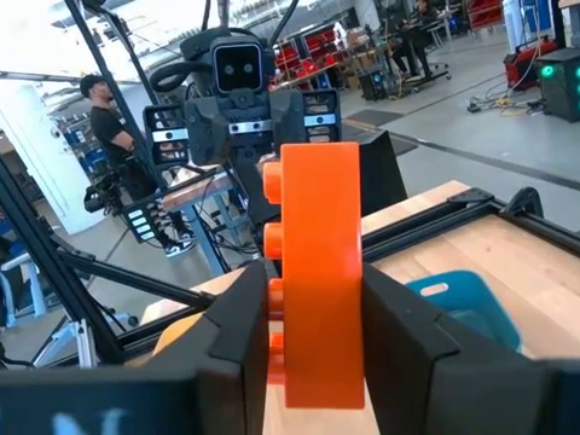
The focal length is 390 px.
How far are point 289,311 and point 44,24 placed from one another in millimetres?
5301

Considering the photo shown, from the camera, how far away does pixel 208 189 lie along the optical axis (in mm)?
1890

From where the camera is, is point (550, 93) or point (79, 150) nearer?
point (550, 93)

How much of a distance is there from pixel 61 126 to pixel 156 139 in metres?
5.431

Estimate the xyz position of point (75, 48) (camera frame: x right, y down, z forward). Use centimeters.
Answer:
(-249.7, -196.1, 441.0)

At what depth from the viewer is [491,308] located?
1.453 feet

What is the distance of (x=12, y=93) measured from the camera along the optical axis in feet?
14.622

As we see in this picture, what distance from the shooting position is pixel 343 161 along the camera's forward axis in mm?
100

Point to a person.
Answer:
(110,115)

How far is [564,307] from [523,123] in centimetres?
355.9

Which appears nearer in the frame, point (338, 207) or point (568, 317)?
point (338, 207)

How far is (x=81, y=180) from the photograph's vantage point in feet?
16.343

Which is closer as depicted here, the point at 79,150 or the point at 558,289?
the point at 558,289

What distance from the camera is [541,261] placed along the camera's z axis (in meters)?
0.533

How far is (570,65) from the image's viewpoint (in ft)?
9.887

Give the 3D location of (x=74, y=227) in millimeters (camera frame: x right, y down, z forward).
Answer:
(-2837, 134, 5017)

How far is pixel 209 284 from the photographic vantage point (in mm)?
832

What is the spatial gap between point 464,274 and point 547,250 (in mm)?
161

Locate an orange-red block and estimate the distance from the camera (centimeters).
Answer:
[315,266], 9.8 centimeters
